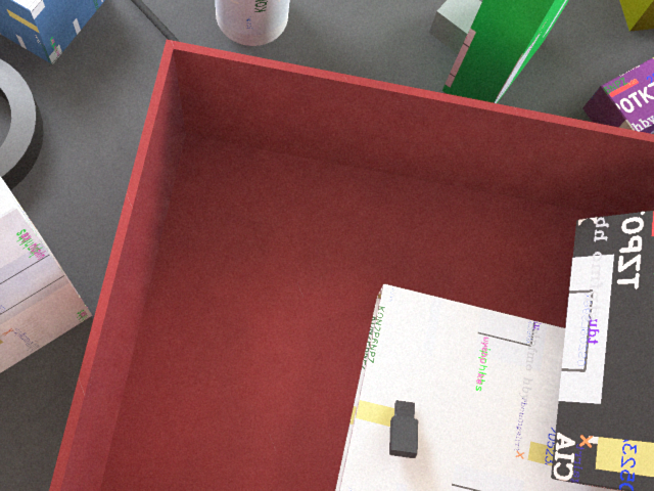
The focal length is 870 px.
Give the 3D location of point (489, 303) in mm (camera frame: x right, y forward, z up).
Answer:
(113, 599, -40)

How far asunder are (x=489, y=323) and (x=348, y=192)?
0.137m

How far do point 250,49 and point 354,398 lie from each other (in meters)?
0.269

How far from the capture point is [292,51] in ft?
2.131

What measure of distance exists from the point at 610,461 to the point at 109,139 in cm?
39.1

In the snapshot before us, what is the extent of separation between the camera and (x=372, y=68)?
25.64 inches

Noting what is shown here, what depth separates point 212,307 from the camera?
1.903 feet

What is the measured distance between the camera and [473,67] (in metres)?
0.601

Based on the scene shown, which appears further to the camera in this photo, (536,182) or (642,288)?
(536,182)

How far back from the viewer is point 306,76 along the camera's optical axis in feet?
1.677

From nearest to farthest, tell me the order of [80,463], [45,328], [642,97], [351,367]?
[80,463] → [45,328] → [351,367] → [642,97]

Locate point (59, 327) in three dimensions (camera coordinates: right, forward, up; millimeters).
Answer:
(-171, 553, -53)

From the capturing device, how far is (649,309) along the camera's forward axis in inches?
19.37

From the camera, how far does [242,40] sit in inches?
25.27

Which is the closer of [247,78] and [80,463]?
[80,463]

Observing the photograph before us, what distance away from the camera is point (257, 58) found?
0.509m

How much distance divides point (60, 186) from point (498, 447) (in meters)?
0.340
